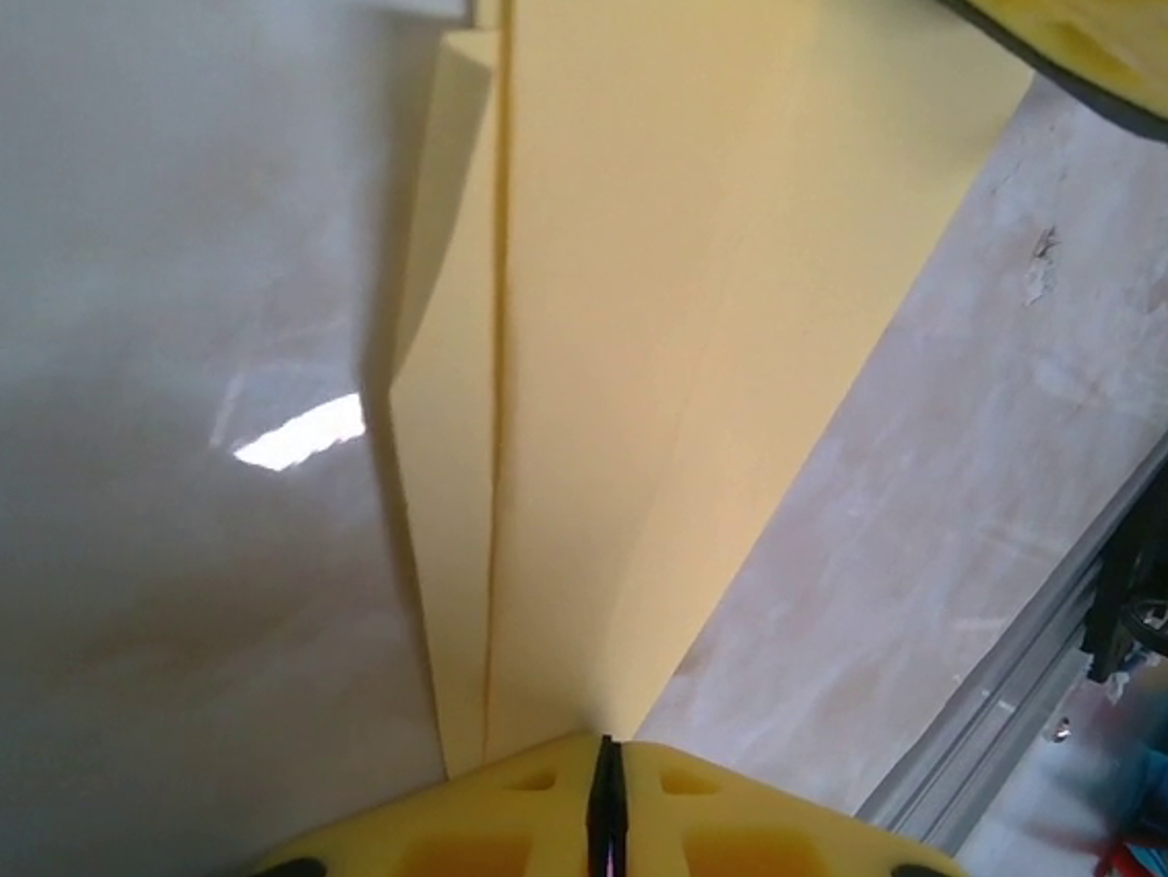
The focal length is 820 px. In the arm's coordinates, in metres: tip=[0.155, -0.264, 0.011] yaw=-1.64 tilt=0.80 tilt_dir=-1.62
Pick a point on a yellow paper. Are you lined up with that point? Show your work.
Yellow paper: at (743, 157)
Spot straight below the gripper: (592, 769)
Gap right in the picture ≈ 0.019 m
Gap up in the picture ≈ 0.065 m
Picture right, in the arm's axes = (cos(yaw), sin(yaw)) = (cos(-1.64), sin(-1.64)) = (-0.069, -0.998)
Picture up, in the arm's axes = (-sin(yaw), cos(yaw)) = (0.998, -0.069)
Move = gap right × picture right + gap up × picture up = 0.019 × (-0.069, -0.998) + 0.065 × (0.998, -0.069) = (0.064, -0.023) m
New position = tip + move = (0.155, -0.264) + (0.064, -0.023) = (0.219, -0.287) m
Length of the move = √(0.064² + (-0.023)²) = 0.068 m
Lined up (within 0.02 m)? 0.068 ≥ 0.02, so no
